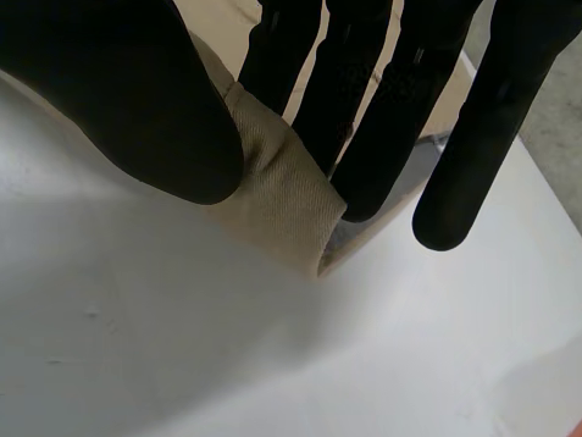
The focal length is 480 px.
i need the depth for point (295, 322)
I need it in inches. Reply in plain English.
The depth at point (295, 322) is 7.0 inches.
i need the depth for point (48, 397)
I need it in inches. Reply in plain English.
The depth at point (48, 397) is 4.5 inches.
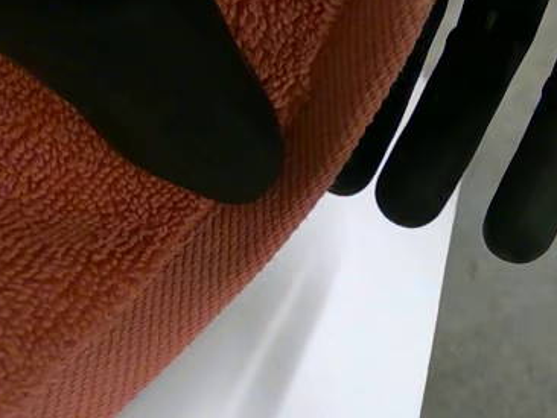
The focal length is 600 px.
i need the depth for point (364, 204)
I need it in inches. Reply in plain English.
The depth at point (364, 204) is 13.7 inches.
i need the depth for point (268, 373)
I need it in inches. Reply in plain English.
The depth at point (268, 373) is 8.7 inches.
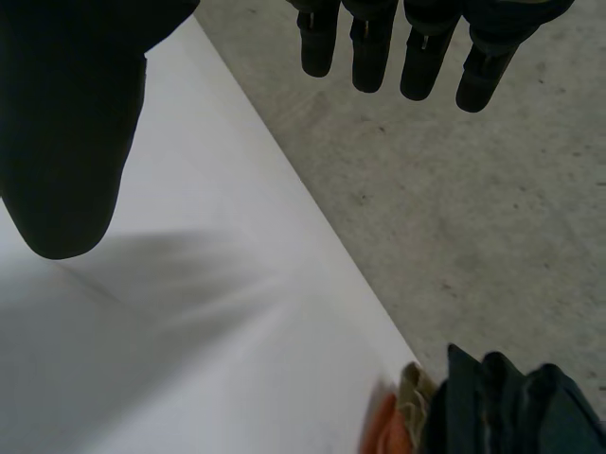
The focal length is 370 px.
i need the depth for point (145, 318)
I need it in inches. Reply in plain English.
The depth at point (145, 318) is 8.2 inches.
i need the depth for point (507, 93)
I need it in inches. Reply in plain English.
The depth at point (507, 93) is 22.3 inches.
